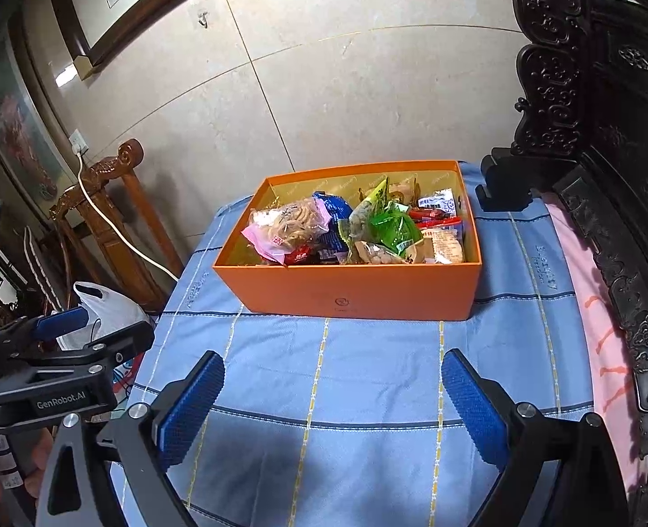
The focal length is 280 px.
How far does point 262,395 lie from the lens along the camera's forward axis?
0.337 meters

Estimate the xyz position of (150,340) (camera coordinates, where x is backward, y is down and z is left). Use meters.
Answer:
(-0.145, 0.047, 0.110)

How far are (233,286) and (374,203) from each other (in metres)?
0.227

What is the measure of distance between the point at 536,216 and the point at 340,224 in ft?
1.259

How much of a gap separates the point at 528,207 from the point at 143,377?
0.787 metres

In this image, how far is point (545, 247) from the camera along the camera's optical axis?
34.7 cm

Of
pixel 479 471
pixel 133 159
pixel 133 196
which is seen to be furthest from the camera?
pixel 133 196

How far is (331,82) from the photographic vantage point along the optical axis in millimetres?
413

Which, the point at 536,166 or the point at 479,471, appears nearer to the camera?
the point at 479,471

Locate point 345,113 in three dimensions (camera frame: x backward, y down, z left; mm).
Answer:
(-456, -276, -37)

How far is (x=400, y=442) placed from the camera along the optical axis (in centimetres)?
25.1

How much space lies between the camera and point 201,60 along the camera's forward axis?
39.3 cm

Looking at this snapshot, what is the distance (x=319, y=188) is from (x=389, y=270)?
0.258m

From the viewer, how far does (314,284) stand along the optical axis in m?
0.328

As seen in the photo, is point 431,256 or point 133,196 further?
point 133,196

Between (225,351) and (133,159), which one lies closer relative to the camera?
(225,351)

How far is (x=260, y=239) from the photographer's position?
323mm

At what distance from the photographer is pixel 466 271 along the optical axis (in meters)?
0.253

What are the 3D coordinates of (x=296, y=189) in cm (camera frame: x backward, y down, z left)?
(-49.1, -13.5, 5.0)

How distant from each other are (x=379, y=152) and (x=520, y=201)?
0.942 ft

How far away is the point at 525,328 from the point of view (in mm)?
285

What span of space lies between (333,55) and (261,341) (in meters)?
0.479

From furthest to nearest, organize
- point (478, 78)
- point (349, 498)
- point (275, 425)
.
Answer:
point (478, 78) → point (275, 425) → point (349, 498)
